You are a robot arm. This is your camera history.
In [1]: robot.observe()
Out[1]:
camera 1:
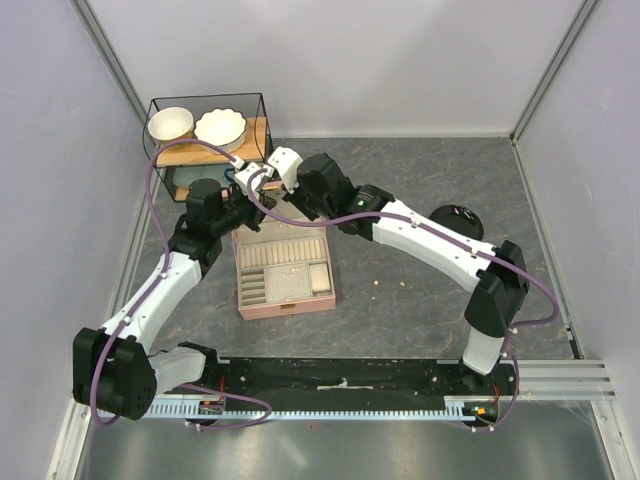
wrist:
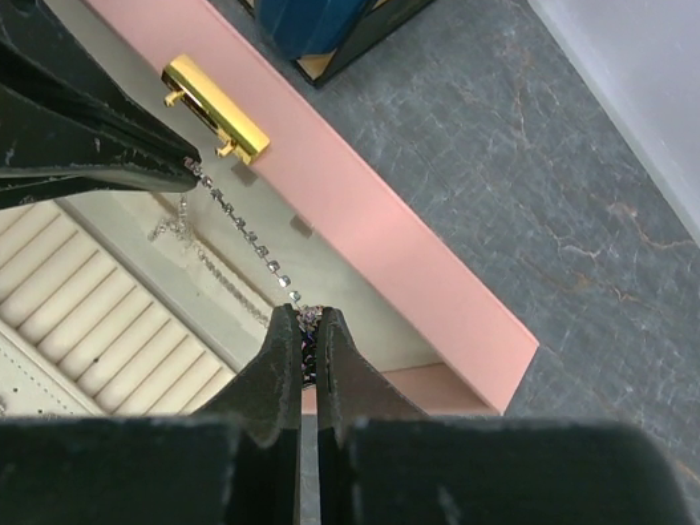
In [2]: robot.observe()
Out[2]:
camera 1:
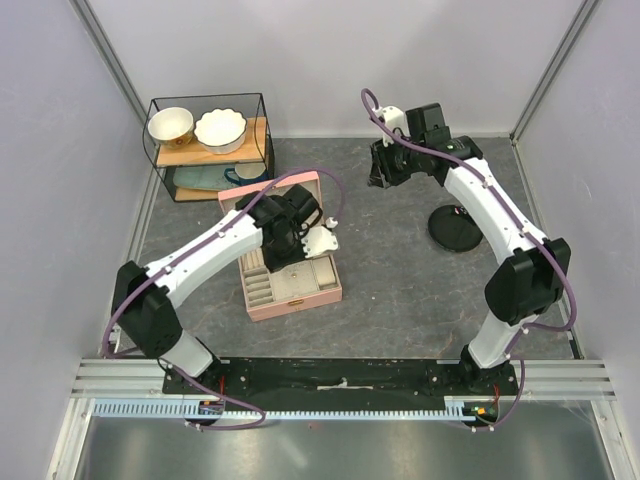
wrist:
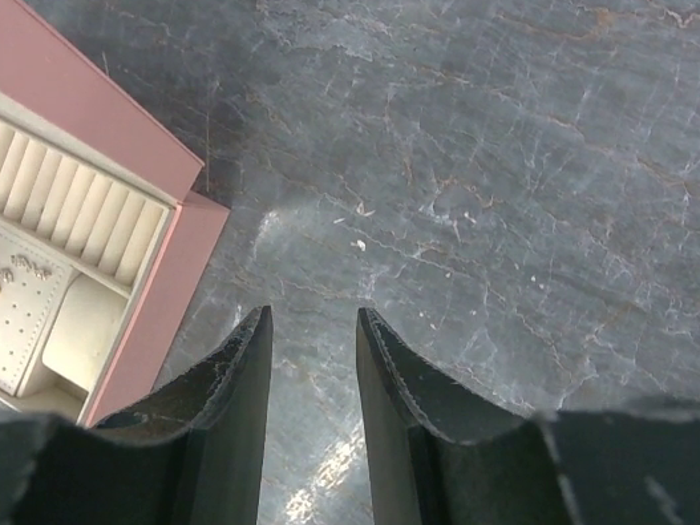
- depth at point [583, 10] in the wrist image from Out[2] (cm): 34
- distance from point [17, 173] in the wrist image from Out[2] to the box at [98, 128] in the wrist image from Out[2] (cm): 17
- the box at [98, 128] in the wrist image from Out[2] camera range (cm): 21
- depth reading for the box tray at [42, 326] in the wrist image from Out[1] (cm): 26
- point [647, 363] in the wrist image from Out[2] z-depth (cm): 34
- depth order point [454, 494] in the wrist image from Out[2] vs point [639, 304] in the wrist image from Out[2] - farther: point [639, 304] in the wrist image from Out[2]
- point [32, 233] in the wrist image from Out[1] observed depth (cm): 27
